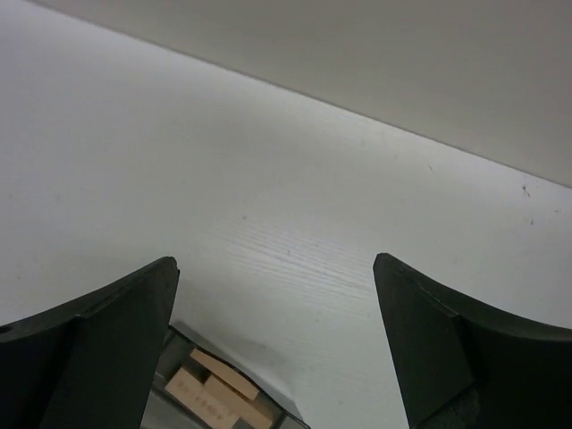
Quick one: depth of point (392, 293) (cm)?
About 12.1 centimeters
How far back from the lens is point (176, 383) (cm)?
About 34.3 centimeters
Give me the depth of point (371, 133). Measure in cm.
About 42.9 centimeters
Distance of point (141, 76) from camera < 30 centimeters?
No
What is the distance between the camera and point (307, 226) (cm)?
About 40.0 centimeters
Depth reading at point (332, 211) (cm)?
About 40.7 centimeters
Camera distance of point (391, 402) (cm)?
About 38.3 centimeters
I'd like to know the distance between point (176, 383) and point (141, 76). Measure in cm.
About 33.2 centimeters
